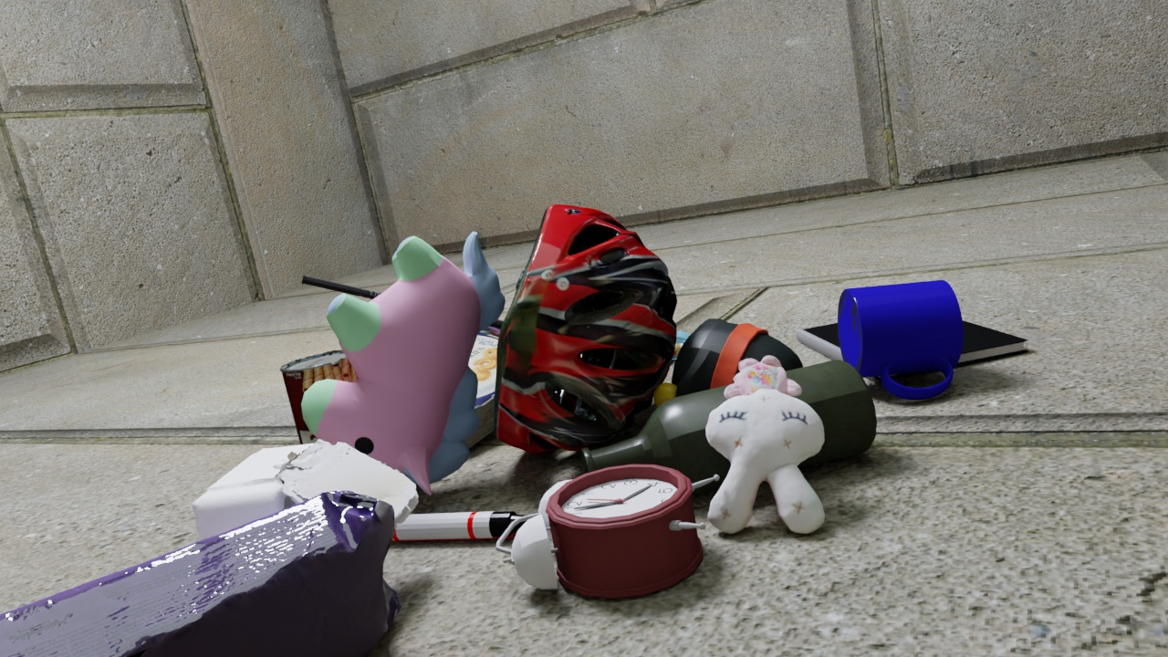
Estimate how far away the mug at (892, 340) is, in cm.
72.9
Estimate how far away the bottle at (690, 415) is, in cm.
60.5
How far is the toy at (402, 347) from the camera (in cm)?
70.0
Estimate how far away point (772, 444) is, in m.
0.53
